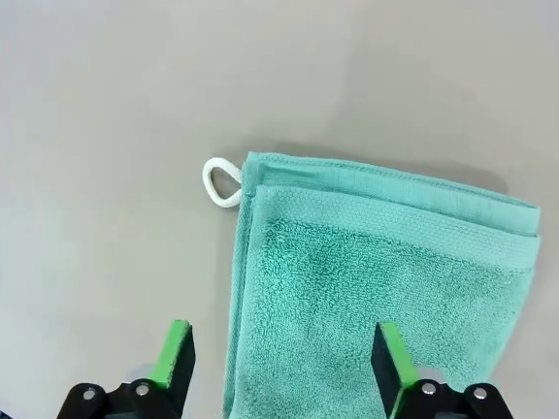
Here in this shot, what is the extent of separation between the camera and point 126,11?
7.15 inches

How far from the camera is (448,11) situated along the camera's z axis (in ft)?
0.512

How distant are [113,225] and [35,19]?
0.172 m

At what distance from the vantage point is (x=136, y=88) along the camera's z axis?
0.194m

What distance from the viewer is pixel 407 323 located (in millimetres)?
179

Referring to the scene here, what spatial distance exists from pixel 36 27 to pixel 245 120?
0.185m

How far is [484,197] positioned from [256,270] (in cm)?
12.6

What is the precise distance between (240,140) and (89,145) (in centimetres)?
10.6

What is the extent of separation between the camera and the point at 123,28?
0.185 m

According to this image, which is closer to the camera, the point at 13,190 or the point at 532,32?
the point at 532,32

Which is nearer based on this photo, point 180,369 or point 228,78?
point 180,369

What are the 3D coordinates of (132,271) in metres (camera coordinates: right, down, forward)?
(-0.103, 0.042, 0.229)

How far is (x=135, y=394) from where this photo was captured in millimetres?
84

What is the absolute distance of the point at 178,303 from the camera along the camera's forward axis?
0.755 feet

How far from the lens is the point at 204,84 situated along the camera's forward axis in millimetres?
188

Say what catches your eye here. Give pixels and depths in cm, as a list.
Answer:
- towel (378, 298): 18.0 cm

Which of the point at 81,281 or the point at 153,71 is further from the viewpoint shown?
the point at 81,281

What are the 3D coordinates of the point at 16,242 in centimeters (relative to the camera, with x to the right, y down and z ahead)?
(-23.0, 2.7, 24.5)
